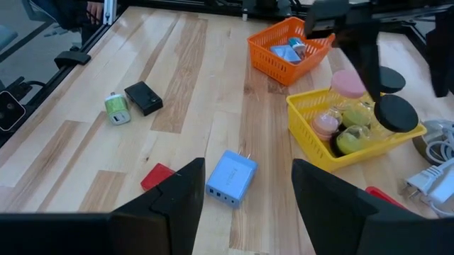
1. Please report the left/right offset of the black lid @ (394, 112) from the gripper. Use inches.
Close to 6.8 inches to the right.
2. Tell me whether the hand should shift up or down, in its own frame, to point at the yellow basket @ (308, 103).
It's down.
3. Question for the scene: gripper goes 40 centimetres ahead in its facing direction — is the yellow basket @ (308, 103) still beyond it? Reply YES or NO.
NO.
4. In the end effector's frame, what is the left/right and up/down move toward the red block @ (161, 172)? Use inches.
The gripper should go 3.6 inches to the left and 3.7 inches down.
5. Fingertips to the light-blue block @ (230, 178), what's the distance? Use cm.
Roughly 16.6 centimetres.
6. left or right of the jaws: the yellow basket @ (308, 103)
That's right.
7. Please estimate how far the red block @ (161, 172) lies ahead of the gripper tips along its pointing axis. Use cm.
Something like 14.8 centimetres.
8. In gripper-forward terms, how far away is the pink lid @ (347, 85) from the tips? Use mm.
The pink lid @ (347, 85) is 180 millimetres ahead.
